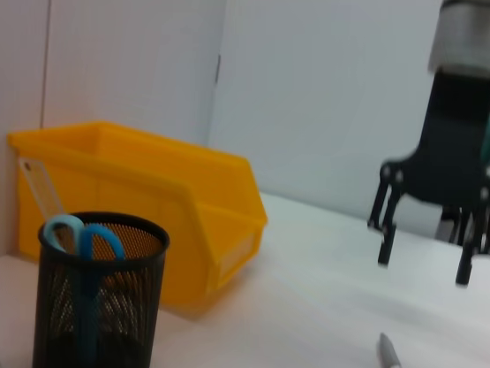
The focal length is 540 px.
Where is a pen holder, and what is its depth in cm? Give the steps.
Pixel: (99, 314)
Edge pixels: (36, 304), (157, 310)
Size in the image = sqrt((157 - 36)^2 + (310 - 304)^2) = 121 px
Actual size ≈ 7.6 cm
Depth = focal length * actual size / size in the image = 540 * 7.6 / 121 = 33.9 cm
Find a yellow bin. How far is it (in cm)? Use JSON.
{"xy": [196, 226], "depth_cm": 45.2}
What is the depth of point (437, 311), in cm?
58.6
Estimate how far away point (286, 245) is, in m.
0.69
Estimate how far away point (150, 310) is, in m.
0.36
